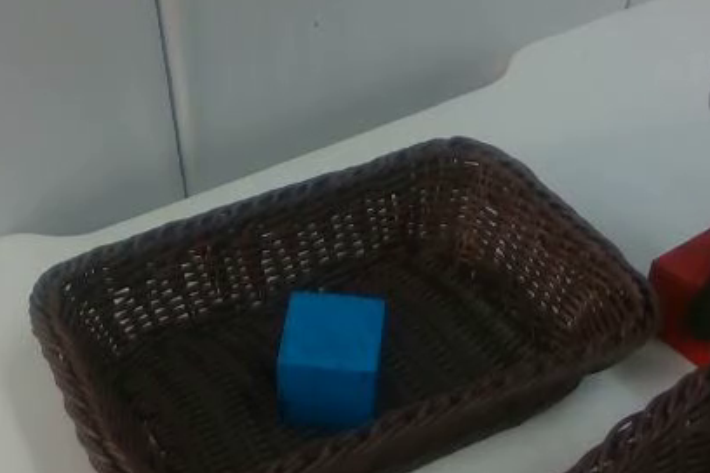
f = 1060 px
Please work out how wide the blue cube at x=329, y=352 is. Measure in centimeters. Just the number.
4.8
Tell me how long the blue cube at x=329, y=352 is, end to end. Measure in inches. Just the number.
2.7
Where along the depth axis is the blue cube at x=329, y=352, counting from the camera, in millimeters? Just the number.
523
